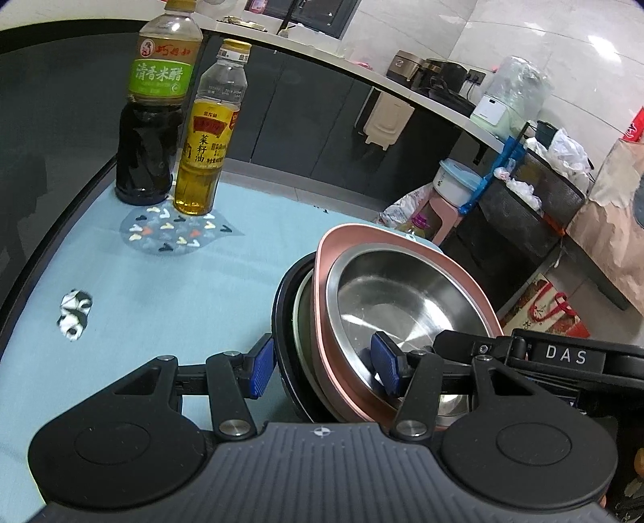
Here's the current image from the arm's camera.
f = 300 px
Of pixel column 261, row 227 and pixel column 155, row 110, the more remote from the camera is pixel column 261, row 227.
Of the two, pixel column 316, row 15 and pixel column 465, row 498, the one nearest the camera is pixel column 465, row 498.
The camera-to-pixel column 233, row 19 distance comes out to 110.4 cm.
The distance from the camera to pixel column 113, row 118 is 44.9 cm.
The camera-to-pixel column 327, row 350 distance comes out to 13.0 cm.
